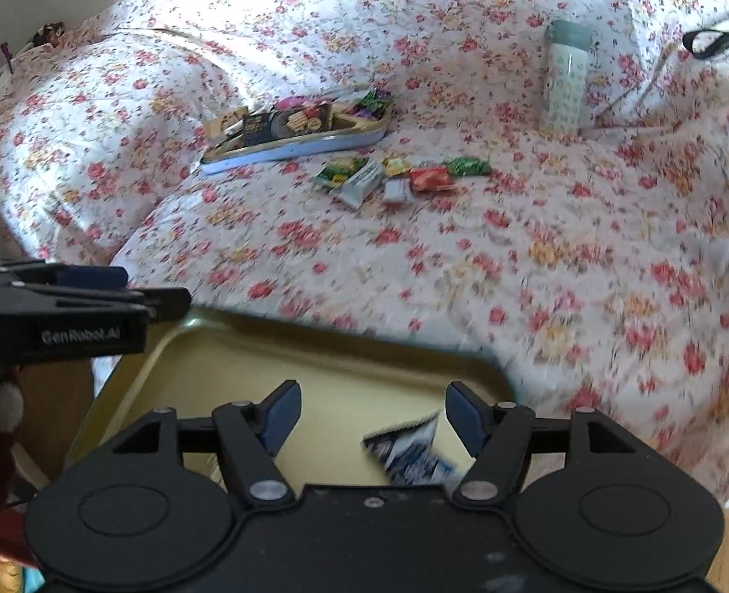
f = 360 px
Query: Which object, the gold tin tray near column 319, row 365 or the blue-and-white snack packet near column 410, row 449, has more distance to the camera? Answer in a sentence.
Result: From the camera's viewpoint, the farther of the gold tin tray near column 319, row 365 and the blue-and-white snack packet near column 410, row 449 is the gold tin tray.
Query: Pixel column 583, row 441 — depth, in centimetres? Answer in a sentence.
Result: Measured from the camera, pixel column 583, row 441 is 6.6 centimetres away.
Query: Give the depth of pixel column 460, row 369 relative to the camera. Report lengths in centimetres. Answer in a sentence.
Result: The distance from the camera to pixel column 460, row 369 is 23.3 centimetres.
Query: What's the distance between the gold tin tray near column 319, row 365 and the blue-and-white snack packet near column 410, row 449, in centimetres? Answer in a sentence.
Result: Between the gold tin tray near column 319, row 365 and the blue-and-white snack packet near column 410, row 449, the distance is 10.1 centimetres.
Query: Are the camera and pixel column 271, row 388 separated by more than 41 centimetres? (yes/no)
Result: no
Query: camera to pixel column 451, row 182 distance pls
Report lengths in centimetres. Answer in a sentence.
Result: The camera is separated from pixel column 451, row 182 by 36.2 centimetres.
